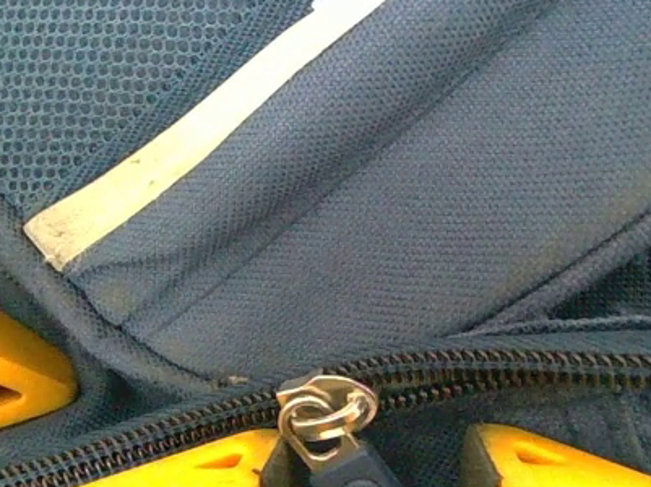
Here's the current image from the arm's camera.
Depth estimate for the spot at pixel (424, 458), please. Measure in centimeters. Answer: 9.3 centimeters
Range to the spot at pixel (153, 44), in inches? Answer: 3.3 inches
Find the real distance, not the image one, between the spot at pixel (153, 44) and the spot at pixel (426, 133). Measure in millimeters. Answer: 38 millimeters
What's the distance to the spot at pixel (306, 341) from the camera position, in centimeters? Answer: 8.8 centimeters
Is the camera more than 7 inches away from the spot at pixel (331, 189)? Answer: no
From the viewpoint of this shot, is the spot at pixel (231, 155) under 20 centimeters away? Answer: yes
